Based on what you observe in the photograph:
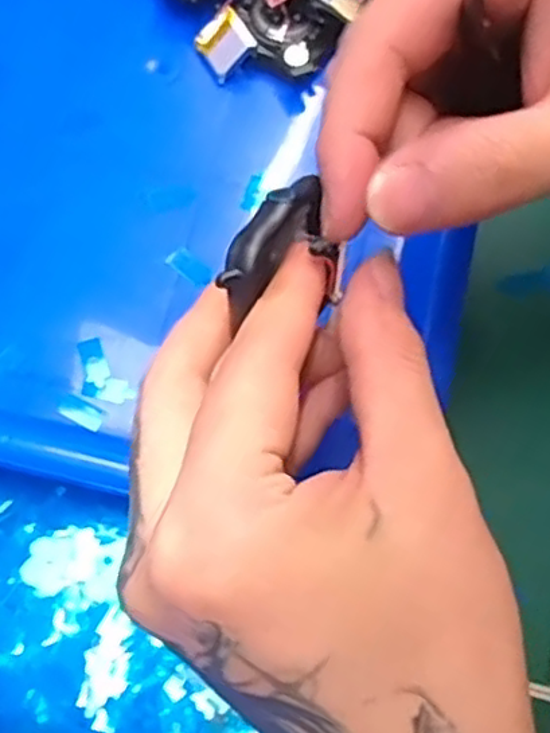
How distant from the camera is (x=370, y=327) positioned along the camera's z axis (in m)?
0.18

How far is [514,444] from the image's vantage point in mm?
275

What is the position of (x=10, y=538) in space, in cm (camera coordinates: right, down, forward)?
(-8.6, 5.6, 25.0)

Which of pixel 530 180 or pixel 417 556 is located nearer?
pixel 417 556

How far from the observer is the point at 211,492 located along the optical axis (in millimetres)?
143

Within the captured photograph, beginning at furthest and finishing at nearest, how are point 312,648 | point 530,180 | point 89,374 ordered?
point 89,374
point 530,180
point 312,648

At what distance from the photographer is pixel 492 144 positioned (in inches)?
6.98

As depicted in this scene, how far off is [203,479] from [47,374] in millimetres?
138

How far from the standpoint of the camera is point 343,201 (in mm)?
187

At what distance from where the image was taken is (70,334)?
27.3 cm

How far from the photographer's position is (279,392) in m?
0.16

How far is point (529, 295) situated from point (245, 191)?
0.11 metres

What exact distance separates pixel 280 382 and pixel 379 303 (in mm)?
36

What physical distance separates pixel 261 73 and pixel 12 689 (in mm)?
239

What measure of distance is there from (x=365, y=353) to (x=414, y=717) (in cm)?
7.7

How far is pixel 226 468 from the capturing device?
0.15 metres

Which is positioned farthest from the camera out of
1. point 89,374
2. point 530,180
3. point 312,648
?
point 89,374

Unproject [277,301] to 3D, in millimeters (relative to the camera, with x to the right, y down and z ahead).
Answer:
(0, -14, 177)

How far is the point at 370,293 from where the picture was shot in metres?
0.18

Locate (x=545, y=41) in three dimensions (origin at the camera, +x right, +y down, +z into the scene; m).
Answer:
(0.059, -0.071, 0.185)

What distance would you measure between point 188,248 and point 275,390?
0.442 feet
